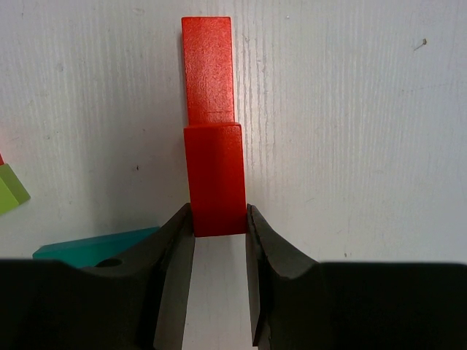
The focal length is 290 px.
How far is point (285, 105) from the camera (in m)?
0.180
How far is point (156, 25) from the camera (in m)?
0.162
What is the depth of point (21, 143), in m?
0.166
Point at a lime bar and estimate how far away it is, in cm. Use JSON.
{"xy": [13, 193], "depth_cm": 16.0}
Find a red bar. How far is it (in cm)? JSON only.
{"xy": [206, 36], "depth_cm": 14.4}
